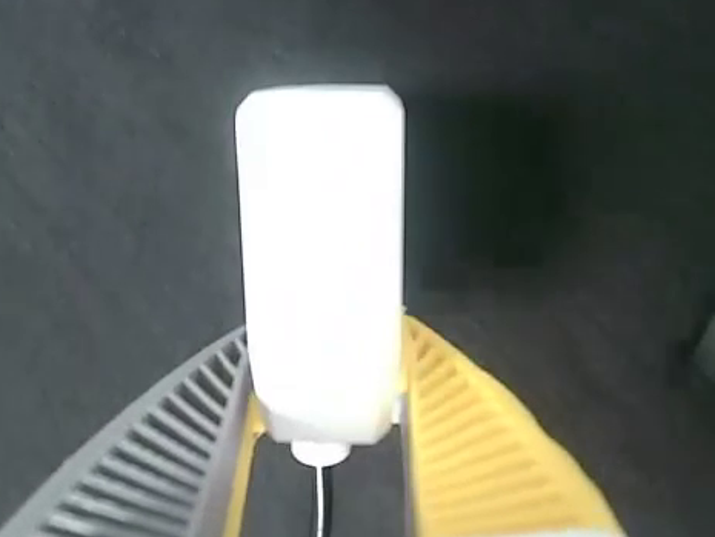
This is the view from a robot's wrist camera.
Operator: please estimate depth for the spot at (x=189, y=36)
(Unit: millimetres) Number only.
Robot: 127
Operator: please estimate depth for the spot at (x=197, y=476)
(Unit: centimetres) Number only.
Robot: 8.9
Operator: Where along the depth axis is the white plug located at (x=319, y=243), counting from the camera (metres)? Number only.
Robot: 0.094
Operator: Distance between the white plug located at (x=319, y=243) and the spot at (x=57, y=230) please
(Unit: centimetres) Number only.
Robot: 7.5
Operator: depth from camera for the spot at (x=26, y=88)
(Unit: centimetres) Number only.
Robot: 13.5
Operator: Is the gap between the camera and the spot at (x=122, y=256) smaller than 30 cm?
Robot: yes
